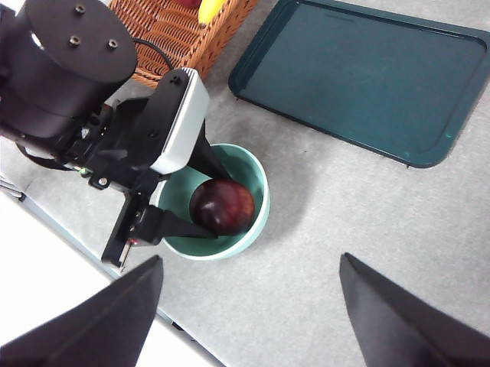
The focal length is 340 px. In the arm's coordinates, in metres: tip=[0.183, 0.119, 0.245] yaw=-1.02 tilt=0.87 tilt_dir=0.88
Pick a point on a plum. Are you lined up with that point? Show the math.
Plum: at (223, 205)
Spot straight below the gripper: (338, 315)
Offset right in the image ≈ -0.084 m
Offset up in the image ≈ 0.088 m
Image right, in the arm's axes = (cos(yaw), sin(yaw)) = (cos(-1.02), sin(-1.02)) = (0.523, -0.852)
Image up, in the arm's axes = (-sin(yaw), cos(yaw)) = (0.852, 0.523)
Move = offset right × image right + offset up × image up = -0.084 × (0.523, -0.852) + 0.088 × (0.852, 0.523) = (0.031, 0.118) m
New position = tip + move = (0.183, 0.119) + (0.031, 0.118) = (0.214, 0.237) m
Distance to move = √(0.031² + 0.118²) = 0.122 m
Lined up (within 0.02 m)? 0.122 ≥ 0.02, so no
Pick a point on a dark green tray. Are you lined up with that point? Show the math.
Dark green tray: at (367, 76)
Spot straight below the gripper: (338, 315)
Offset right in the image ≈ 0.057 m
Offset up in the image ≈ 0.246 m
Image right, in the arm's axes = (cos(yaw), sin(yaw)) = (cos(-1.02), sin(-1.02)) = (0.523, -0.852)
Image up, in the arm's axes = (-sin(yaw), cos(yaw)) = (0.852, 0.523)
Move = offset right × image right + offset up × image up = 0.057 × (0.523, -0.852) + 0.246 × (0.852, 0.523) = (0.239, 0.080) m
New position = tip + move = (0.183, 0.119) + (0.239, 0.080) = (0.422, 0.199) m
Distance to move = √(0.239² + 0.080²) = 0.252 m
Lined up (within 0.02 m)? 0.252 ≥ 0.02, so no
